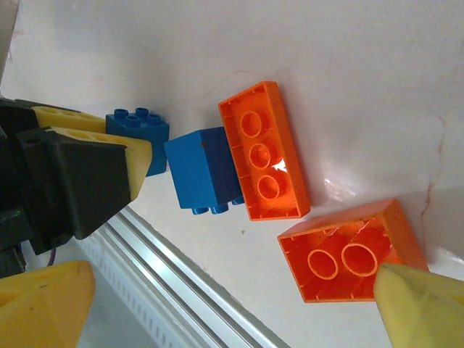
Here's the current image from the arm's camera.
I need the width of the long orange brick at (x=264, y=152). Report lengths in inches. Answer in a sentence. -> The width of the long orange brick at (x=264, y=152) is 1.3 in.
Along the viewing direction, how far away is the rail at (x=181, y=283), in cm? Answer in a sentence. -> From the lens, the rail at (x=181, y=283) is about 23.9 cm away.
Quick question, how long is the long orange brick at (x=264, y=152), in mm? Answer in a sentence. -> The overall length of the long orange brick at (x=264, y=152) works out to 63 mm.
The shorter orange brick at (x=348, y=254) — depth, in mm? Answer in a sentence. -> The distance between the lens and the shorter orange brick at (x=348, y=254) is 109 mm.
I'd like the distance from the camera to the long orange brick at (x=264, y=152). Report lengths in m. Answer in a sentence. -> The depth of the long orange brick at (x=264, y=152) is 0.140 m.
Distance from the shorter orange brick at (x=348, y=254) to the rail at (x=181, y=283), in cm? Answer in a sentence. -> The distance from the rail at (x=181, y=283) to the shorter orange brick at (x=348, y=254) is 16.7 cm.
